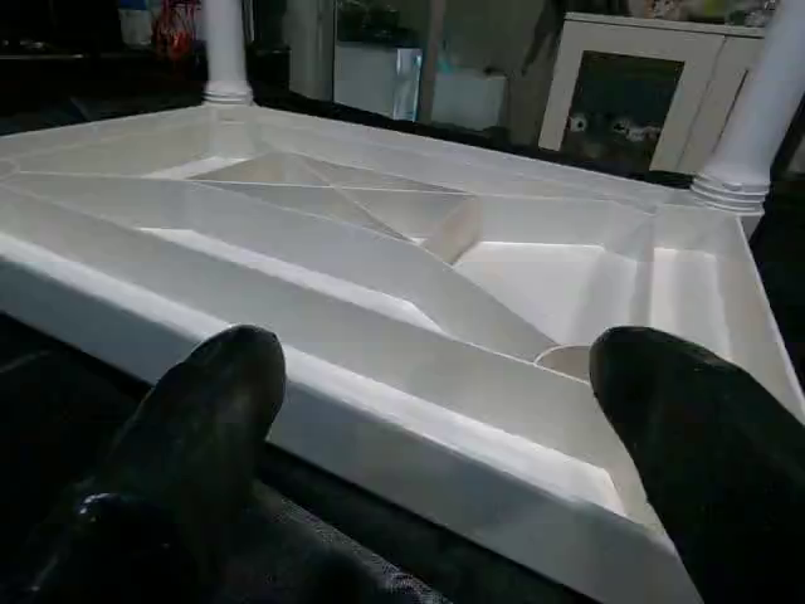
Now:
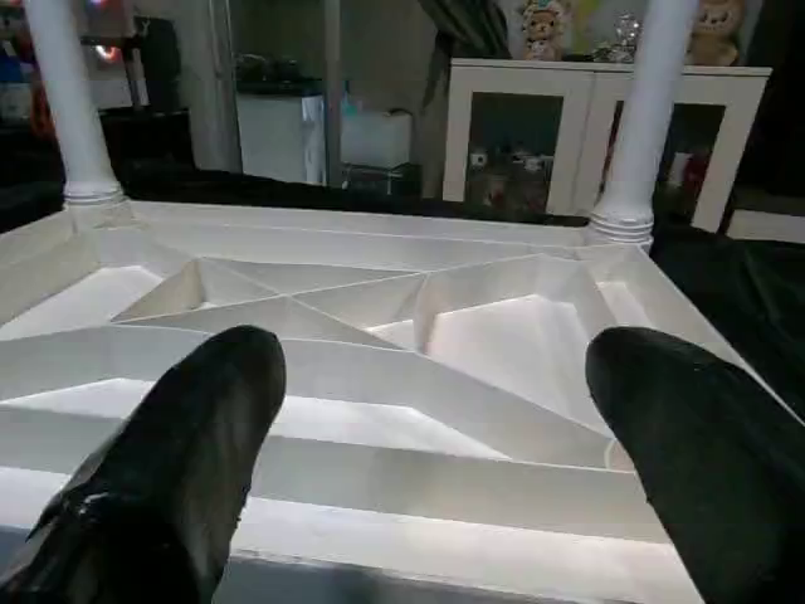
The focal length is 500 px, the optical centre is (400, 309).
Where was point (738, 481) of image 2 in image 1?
on the gripper
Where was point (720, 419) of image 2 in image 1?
on the gripper
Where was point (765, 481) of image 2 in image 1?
on the gripper
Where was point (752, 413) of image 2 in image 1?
on the gripper
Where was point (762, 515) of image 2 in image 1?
on the gripper
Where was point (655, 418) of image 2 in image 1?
on the gripper
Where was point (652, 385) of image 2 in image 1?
on the gripper
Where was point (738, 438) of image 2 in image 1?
on the gripper
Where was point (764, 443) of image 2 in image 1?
on the gripper
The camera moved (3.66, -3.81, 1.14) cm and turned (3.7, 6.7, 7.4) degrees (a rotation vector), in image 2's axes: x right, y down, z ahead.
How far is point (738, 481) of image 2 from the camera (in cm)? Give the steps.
Same point in image 1: it moves with the camera, so can't triangulate
Depth by eye ≈ 6.4 cm
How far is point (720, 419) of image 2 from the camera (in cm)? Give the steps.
Same point in image 1: it moves with the camera, so can't triangulate
Depth by eye ≈ 6.8 cm
